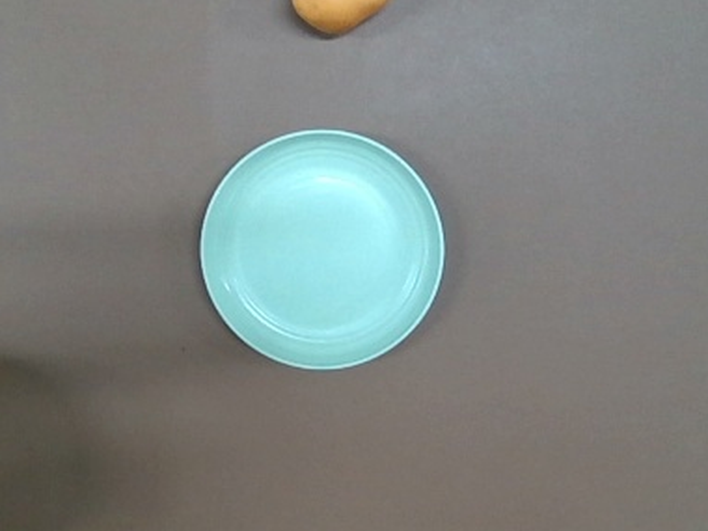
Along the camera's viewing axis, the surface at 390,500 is 66.0 cm out.
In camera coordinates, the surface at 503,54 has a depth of 59.1 cm.
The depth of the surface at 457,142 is 60.3 cm.
